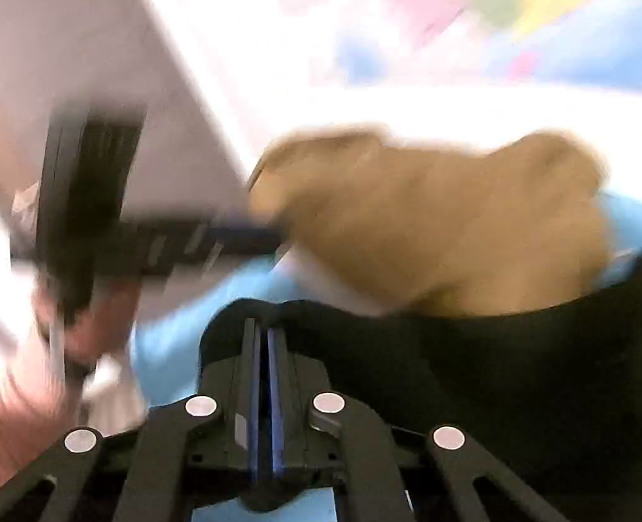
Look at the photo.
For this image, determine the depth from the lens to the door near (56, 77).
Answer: 1.023 metres
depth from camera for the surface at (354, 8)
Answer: 0.496 metres
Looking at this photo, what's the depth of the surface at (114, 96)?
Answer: 1.172 metres
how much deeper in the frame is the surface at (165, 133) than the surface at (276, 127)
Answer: 0.283 metres
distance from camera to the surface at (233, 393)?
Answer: 0.087 metres
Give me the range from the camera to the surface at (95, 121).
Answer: 0.163 metres
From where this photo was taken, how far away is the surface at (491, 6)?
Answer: 0.323 metres
